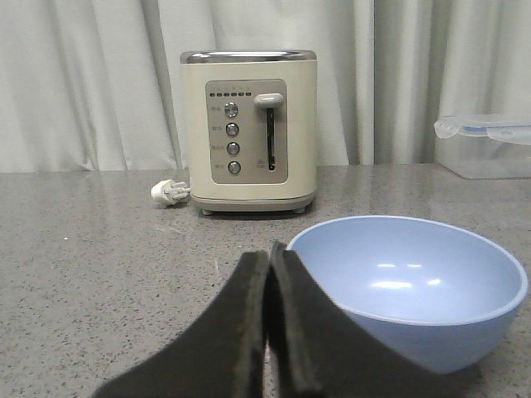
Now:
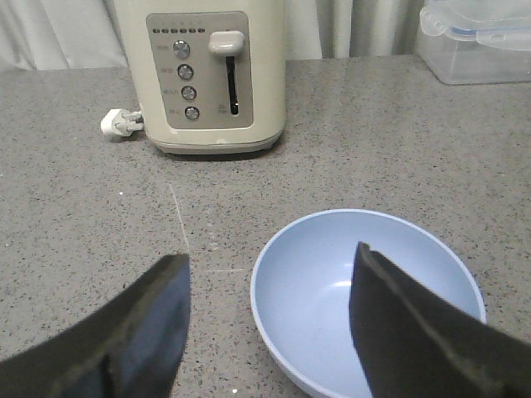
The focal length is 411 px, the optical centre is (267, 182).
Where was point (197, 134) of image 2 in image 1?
[236, 189]
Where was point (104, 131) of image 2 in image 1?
[154, 196]
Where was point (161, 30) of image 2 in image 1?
[216, 94]
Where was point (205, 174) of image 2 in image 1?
[241, 227]
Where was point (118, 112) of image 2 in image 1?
[168, 182]
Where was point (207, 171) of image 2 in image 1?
[242, 226]
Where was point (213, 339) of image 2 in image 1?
hidden
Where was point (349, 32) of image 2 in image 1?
[372, 143]
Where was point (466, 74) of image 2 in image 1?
[484, 168]
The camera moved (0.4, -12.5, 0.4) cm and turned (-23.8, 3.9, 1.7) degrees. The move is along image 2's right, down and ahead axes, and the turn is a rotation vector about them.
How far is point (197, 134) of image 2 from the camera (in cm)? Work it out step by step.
Match in image 1: (236, 189)
Lens distortion: small
Without the rotation = (236, 189) rotated by (23.8, -3.9, -1.7) degrees = (201, 10)
Disparity in y = 10 - 134 = -124 px
Pixels from centre = 10 - 182 = -172 px
Depth = (focal length × move down - pixels from centre × move ahead) / disparity = (411 × (-12.5) - (-172) × 0.4) / (-124) = (-5137.5 - (-68.8)) / (-124) = -5068.7 / (-124) = 40.9 cm
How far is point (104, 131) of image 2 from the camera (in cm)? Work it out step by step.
Match in image 1: (154, 196)
Lens distortion: small
Without the rotation = (154, 196) rotated by (23.8, -3.9, -1.7) degrees = (111, 20)
Disparity in y = 20 - 131 = -111 px
Pixels from centre = 20 - 182 = -162 px
Depth = (focal length × move down - pixels from centre × move ahead) / disparity = (411 × (-12.5) - (-162) × 0.4) / (-111) = (-5137.5 - (-64.8)) / (-111) = -5072.7 / (-111) = 45.7 cm
